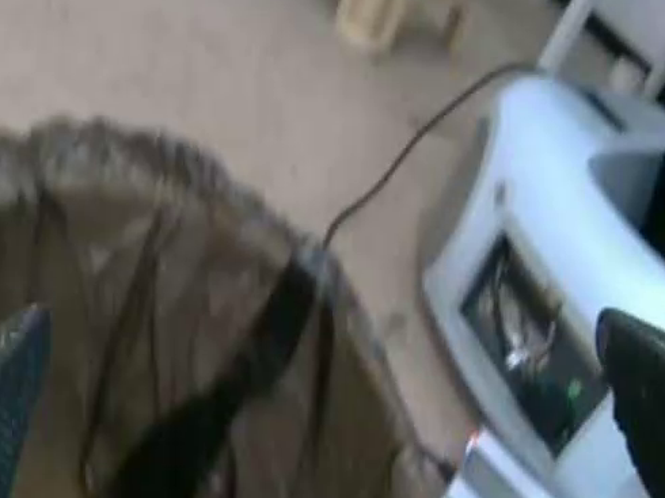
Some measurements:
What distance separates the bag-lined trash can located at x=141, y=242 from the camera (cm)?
34.1

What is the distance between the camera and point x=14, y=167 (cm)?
30.0

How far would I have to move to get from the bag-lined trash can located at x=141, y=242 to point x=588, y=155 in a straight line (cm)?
60.7

